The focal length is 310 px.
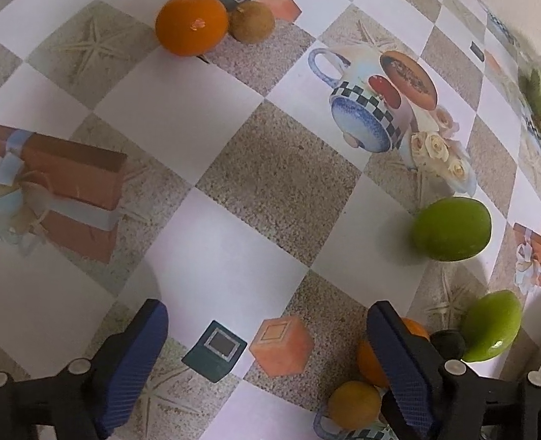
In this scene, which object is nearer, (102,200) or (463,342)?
(102,200)

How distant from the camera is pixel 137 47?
14.3 centimetres

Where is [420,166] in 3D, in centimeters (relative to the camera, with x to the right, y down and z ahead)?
(9.6, -3.4, 18.1)

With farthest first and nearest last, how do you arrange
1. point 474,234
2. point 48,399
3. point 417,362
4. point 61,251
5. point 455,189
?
point 455,189, point 474,234, point 61,251, point 417,362, point 48,399

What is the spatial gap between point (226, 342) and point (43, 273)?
0.299 feet

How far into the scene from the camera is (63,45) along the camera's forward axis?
13.0 cm

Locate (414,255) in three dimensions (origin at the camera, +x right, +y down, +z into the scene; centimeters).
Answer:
(8.4, 2.1, 17.0)

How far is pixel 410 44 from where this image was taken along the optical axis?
20.0 cm

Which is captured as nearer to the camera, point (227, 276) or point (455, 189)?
point (227, 276)

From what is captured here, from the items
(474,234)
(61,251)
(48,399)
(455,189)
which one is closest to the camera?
(48,399)

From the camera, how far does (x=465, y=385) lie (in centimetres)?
6.3

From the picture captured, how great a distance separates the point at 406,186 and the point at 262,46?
119 mm

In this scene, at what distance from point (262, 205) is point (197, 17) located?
0.322 feet

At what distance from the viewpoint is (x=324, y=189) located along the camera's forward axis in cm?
15.9

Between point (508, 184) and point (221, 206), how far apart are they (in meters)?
0.24

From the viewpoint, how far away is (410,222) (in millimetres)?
172

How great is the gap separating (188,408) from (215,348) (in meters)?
0.03

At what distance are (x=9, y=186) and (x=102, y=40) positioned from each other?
9.5 cm

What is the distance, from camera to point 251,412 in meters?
0.13

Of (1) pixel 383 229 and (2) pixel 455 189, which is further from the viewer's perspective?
(2) pixel 455 189

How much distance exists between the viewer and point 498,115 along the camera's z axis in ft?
0.73

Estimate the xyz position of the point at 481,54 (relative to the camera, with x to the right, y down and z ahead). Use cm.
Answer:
(22.1, -17.2, 23.7)

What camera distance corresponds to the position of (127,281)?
12.5 centimetres
